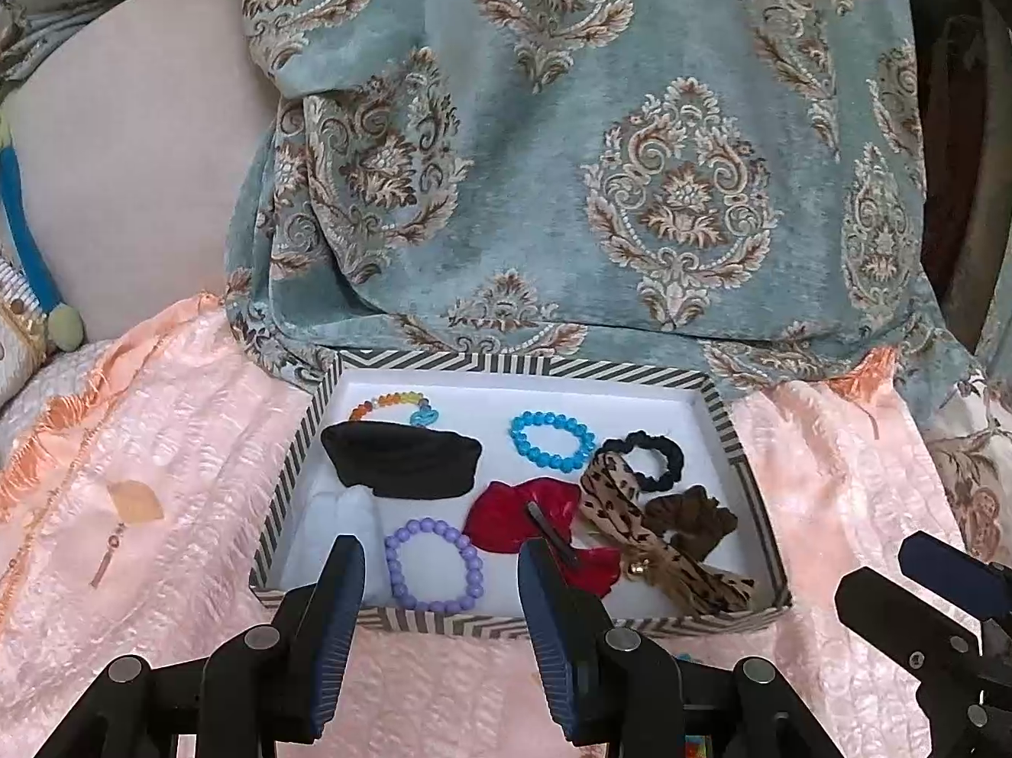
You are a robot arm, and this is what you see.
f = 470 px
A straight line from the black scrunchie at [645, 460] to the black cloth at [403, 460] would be 18.8 centimetres long.
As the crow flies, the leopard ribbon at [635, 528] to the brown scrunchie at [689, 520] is 4.4 centimetres.
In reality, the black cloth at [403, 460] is 5.1 centimetres wide.
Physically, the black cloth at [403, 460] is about 10.1 centimetres in length.
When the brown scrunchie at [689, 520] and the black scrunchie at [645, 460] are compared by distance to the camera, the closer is the brown scrunchie.
